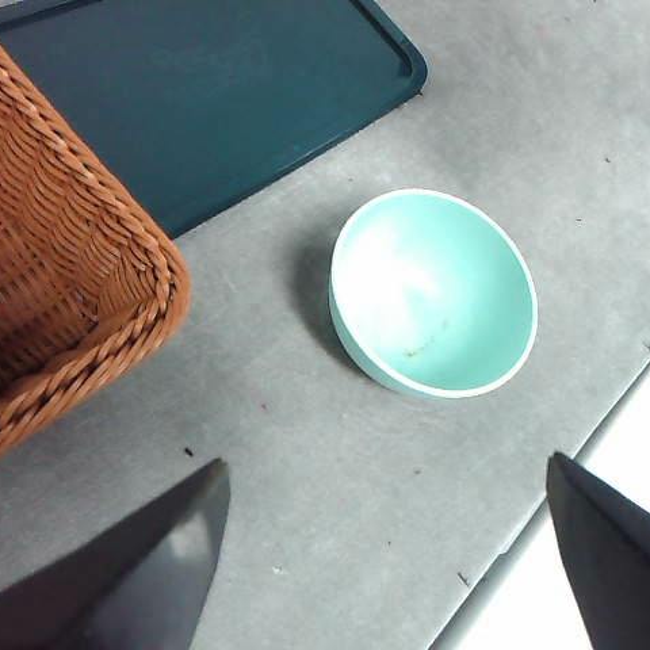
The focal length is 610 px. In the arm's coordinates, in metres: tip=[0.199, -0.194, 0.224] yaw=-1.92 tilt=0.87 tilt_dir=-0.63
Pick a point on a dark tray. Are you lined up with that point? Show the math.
Dark tray: pixel (206, 95)
Where the gripper would land if lowered straight down: (261, 571)
Gap right in the picture ≈ -0.059 m
Gap up in the picture ≈ 0.268 m
Picture right, in the arm's axes = (cos(yaw), sin(yaw)) = (cos(-1.92), sin(-1.92)) = (-0.342, -0.940)
Picture up, in the arm's axes = (-sin(yaw), cos(yaw)) = (0.940, -0.342)
Move = gap right * picture right + gap up * picture up = -0.059 * (-0.342, -0.940) + 0.268 * (0.940, -0.342) = (0.272, -0.036) m
New position = tip + move = (0.199, -0.194) + (0.272, -0.036) = (0.471, -0.230) m
Length of the move = sqrt(0.272^2 + (-0.036)^2) = 0.274 m
Lined up (within 0.02 m)? 0.274 >= 0.02, so no
